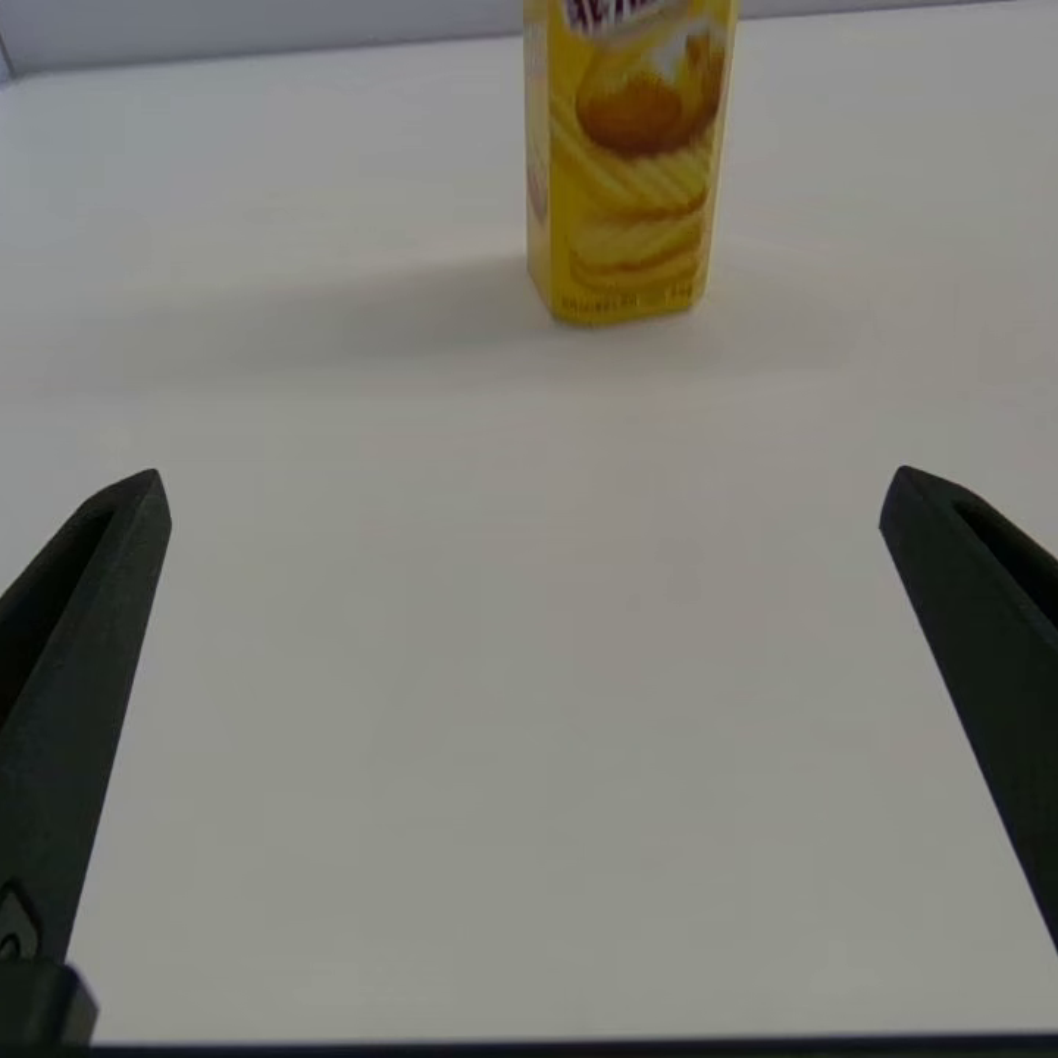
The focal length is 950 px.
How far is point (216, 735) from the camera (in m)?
0.238
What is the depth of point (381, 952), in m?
0.196
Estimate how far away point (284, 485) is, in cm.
30.3
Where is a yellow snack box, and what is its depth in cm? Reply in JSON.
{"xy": [625, 56], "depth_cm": 28.4}
